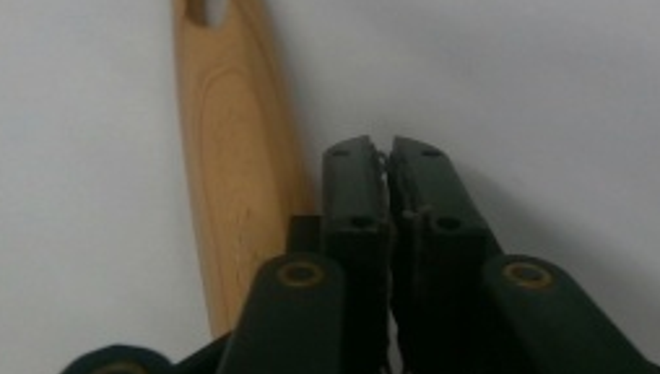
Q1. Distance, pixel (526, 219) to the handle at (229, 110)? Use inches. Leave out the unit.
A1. 2.7

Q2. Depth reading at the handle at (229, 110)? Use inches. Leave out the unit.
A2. 3.7

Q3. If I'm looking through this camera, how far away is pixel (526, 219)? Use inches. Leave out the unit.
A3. 4.8

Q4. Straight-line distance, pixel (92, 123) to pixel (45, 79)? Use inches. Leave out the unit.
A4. 0.6

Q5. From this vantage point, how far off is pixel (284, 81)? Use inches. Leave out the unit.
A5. 5.0

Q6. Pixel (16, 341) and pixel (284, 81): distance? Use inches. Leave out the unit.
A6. 3.0

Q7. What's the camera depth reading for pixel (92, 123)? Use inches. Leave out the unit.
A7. 4.9

